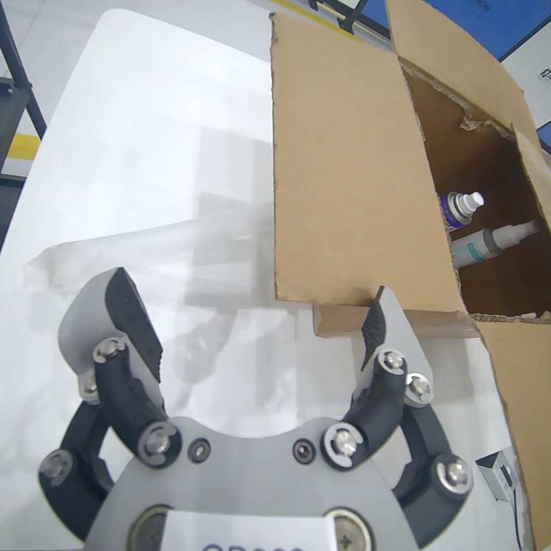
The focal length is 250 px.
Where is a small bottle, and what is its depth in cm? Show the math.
Pixel: (481, 246)
Edge pixels: (491, 229), (499, 254)
Apparent span = √((499 - 491)² + (254 - 229)²) = 26 px
Physical span ≈ 3.3 cm
Distance from the camera = focal length · physical span / apparent span = 250 · 3.3 / 26 = 31.7 cm
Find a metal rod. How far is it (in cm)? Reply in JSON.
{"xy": [14, 69], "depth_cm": 40.9}
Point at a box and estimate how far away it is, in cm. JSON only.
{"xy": [376, 132], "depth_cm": 17.0}
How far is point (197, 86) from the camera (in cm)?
32.8
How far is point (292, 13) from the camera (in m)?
1.588
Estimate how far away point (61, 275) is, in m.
0.212
